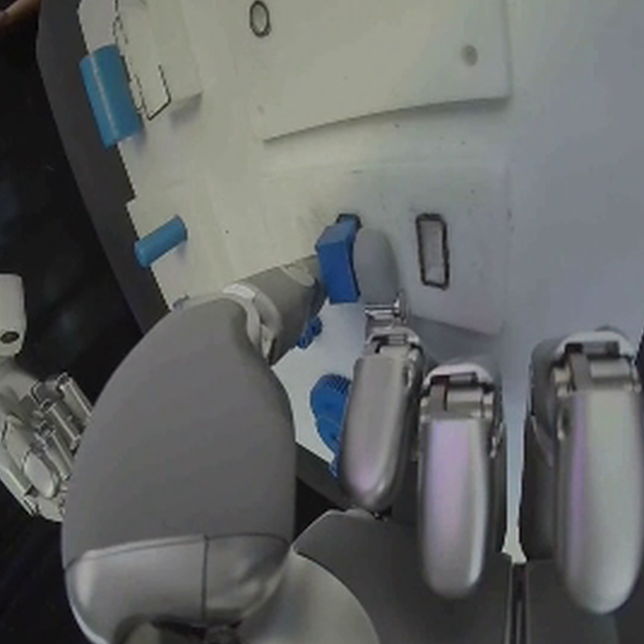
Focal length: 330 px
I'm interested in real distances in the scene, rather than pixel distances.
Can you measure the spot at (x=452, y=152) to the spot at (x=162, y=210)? 8.6 in
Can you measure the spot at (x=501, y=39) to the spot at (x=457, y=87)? 0.7 in
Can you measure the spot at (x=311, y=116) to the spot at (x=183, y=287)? 7.8 in
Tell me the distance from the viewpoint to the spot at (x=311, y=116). 4.6 in
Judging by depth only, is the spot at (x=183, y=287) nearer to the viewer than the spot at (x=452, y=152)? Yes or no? no
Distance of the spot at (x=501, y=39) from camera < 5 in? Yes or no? yes
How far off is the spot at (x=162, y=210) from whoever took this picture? 9.2 in
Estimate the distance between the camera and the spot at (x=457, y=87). 3.2 in
